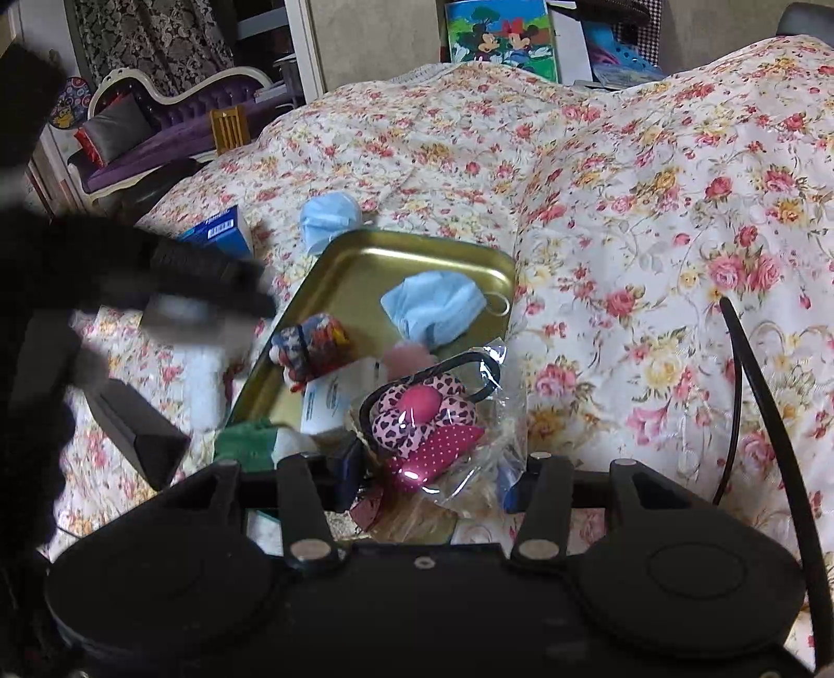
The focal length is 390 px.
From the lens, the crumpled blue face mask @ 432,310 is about 33 centimetres away.
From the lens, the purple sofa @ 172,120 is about 165 centimetres away.
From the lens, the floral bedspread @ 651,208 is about 26 centimetres away.
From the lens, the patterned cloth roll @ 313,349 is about 31 centimetres away.
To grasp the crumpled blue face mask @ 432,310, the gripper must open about 8 centimetres.
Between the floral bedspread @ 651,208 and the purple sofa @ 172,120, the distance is 252 centimetres.
